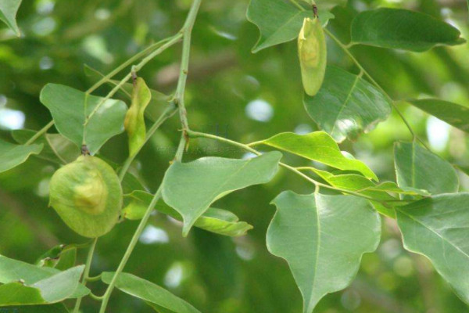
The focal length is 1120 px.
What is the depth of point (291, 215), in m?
0.64
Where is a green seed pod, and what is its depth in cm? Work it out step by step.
Location: (87, 196)
Endpoints: (74, 161), (101, 235)
Span in the image = sqrt((101 - 74)^2 + (235 - 161)^2) = 79 px
Physical span: about 4.6 cm
Distance from the camera = focal length * physical span / span in the image = 1120 * 4.6 / 79 = 65.2 cm
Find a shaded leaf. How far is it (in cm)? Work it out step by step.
Location: (202, 222)
Endpoints: (129, 203), (251, 228)
Span in the image = sqrt((251 - 129)^2 + (228 - 203)^2) = 125 px
Physical span: about 7.6 cm
Distance from the camera = focal length * physical span / span in the image = 1120 * 7.6 / 125 = 68.1 cm
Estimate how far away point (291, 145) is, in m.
0.69
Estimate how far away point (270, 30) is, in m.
0.74
